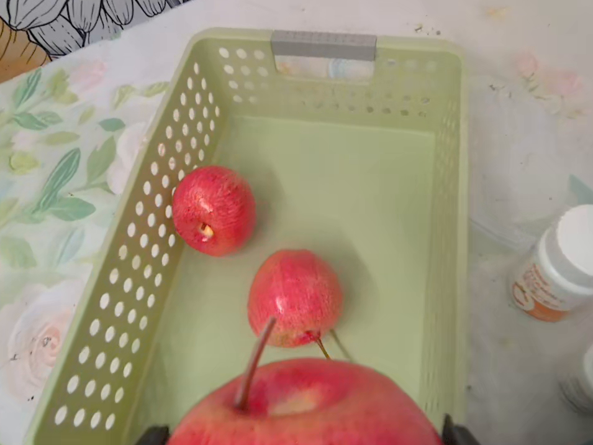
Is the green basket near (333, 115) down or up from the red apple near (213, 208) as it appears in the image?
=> up
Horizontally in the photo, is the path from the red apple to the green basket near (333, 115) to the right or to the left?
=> right
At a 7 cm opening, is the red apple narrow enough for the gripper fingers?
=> yes
